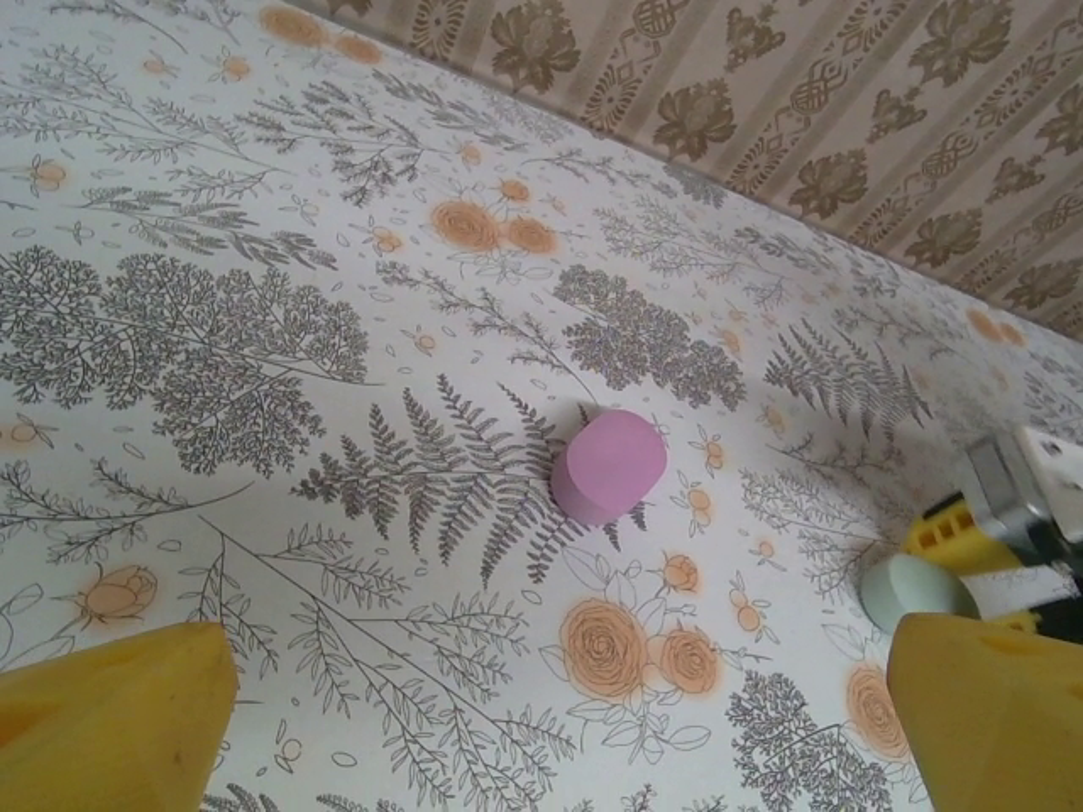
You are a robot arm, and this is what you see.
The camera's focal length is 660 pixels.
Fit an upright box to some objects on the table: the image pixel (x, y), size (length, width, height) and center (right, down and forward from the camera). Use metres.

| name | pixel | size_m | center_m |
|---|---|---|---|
| pink cup | [608, 467] | [0.055, 0.039, 0.026] | [0.028, 0.031, 0.302] |

